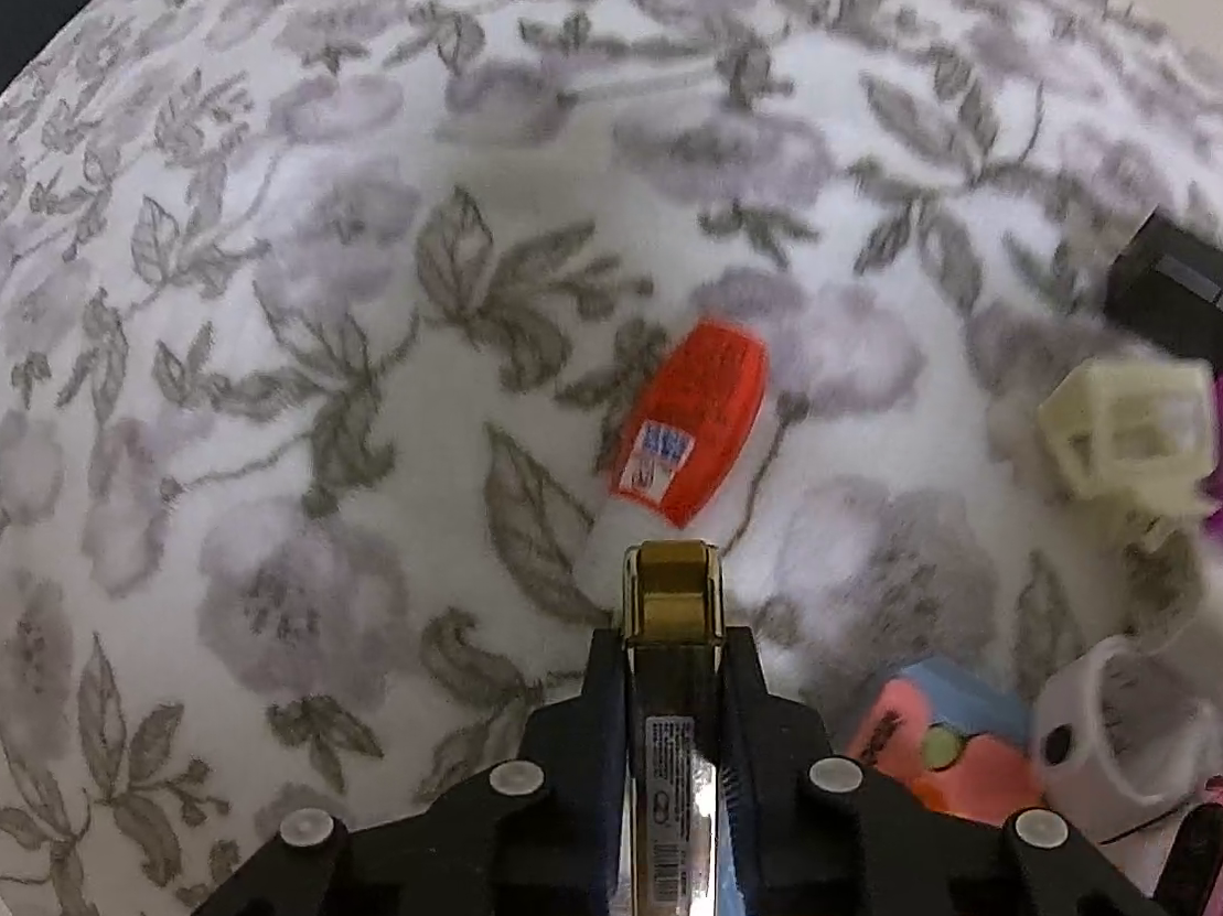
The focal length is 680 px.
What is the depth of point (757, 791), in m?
0.076
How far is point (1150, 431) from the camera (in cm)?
15.5
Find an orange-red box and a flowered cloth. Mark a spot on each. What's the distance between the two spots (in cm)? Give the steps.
Orange-red box: pixel (695, 424), depth ≈ 16.1 cm
Flowered cloth: pixel (248, 336), depth ≈ 19.2 cm
Difference in the image plane ≈ 14.9 cm
Depth difference = 19.2 − 16.1 = 3.1 cm
Total distance = √(difference in the image plane² + depth difference²) = √(14.9² + 3.1²) = 15.2 cm
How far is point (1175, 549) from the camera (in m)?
0.155
